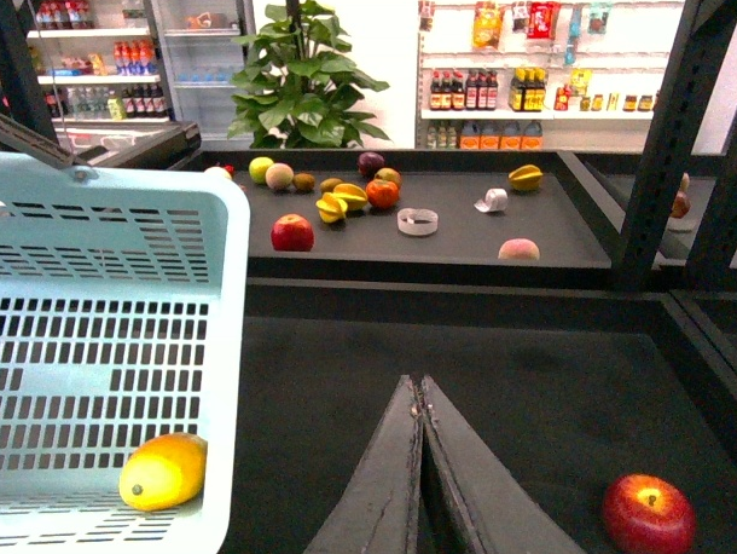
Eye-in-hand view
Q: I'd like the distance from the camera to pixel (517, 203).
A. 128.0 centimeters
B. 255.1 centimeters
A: A.
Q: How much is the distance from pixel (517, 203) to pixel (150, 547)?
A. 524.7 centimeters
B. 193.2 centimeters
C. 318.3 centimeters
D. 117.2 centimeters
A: D.
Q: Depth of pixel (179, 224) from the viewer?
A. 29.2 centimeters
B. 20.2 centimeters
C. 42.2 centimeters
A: C.
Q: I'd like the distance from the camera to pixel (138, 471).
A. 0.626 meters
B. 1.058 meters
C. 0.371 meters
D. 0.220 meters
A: C.
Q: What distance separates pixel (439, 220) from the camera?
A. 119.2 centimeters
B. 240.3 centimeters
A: A.
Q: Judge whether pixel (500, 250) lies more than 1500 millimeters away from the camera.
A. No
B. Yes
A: A.
